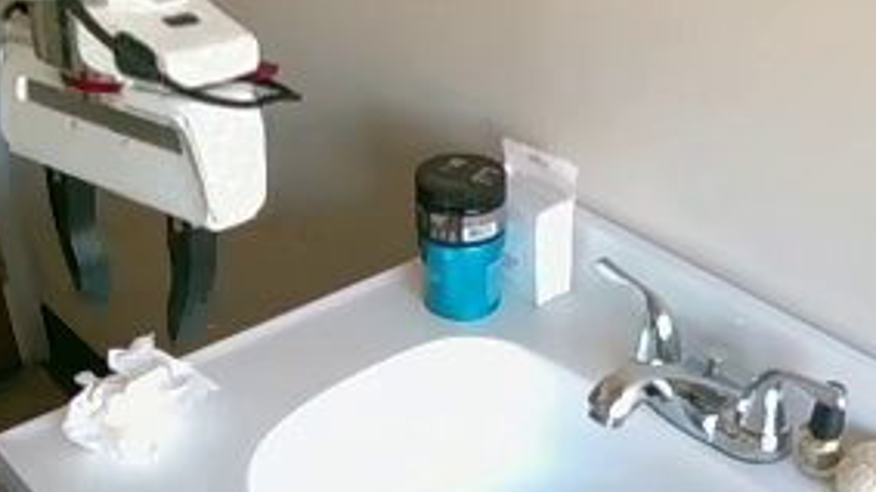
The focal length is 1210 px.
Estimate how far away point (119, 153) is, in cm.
69.1
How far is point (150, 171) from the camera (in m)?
0.68
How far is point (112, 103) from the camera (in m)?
0.68
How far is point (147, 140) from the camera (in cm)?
67.3
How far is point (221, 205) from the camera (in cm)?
65.7
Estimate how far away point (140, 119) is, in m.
0.67
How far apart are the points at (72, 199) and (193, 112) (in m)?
0.16
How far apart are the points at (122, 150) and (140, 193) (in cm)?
2.6
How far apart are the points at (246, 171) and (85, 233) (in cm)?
15.8
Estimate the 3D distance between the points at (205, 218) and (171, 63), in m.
0.09
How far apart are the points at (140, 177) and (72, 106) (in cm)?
6.6
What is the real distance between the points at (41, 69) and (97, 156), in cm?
6.1
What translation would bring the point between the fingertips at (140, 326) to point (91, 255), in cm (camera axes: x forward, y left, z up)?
-0.1, 3.1, 4.5
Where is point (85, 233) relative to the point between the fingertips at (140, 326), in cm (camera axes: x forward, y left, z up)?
-1.0, 3.2, 5.8
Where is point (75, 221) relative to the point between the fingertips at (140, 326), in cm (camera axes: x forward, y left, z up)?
-1.7, 3.5, 6.5
